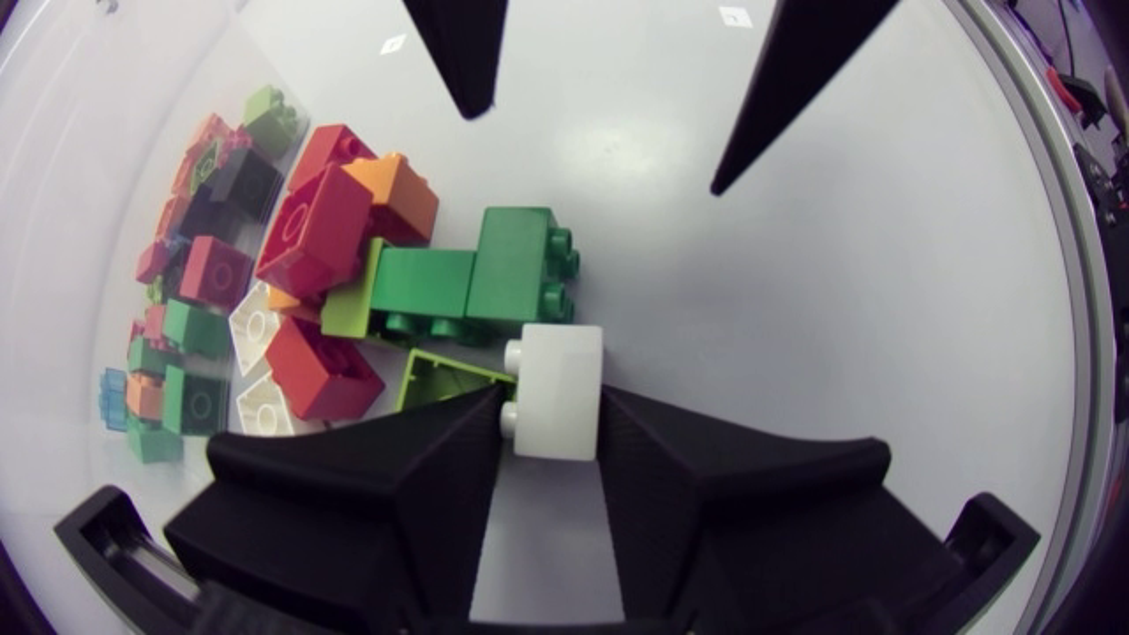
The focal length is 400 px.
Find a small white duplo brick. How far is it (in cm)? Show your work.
Location: (551, 392)
Endpoints: (552, 460), (557, 324)
Apparent span = sqrt((557 - 552)^2 + (460 - 324)^2) = 136 px
Real span: about 3.3 cm
Distance = focal length * real span / apparent span = 400 * 3.3 / 136 = 9.7 cm
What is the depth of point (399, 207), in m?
0.13
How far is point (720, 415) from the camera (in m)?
0.11
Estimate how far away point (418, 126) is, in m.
0.17
